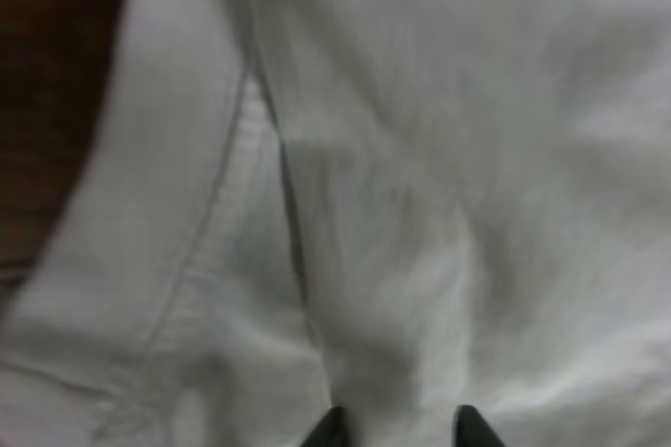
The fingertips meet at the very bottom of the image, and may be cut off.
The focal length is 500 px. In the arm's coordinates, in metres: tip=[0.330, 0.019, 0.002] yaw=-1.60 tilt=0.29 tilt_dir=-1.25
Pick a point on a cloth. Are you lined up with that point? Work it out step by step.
Cloth: at (551, 221)
Where the gripper would land: (387, 394)
Offset right in the image ≈ 0.035 m
Offset up in the image ≈ 0.035 m
Image right, in the arm's axes = (cos(yaw), sin(yaw)) = (cos(-1.60), sin(-1.60)) = (-0.029, -1.000)
Image up, in the arm's axes = (-sin(yaw), cos(yaw)) = (1.000, -0.029)
Move = offset right × image right + offset up × image up = 0.035 × (-0.029, -1.000) + 0.035 × (1.000, -0.029) = (0.034, -0.036) m
New position = tip + move = (0.330, 0.019) + (0.034, -0.036) = (0.364, -0.017) m
Length of the move = √(0.034² + (-0.036)²) = 0.050 m
Lined up (within 0.02 m)? 0.050 ≥ 0.02, so no
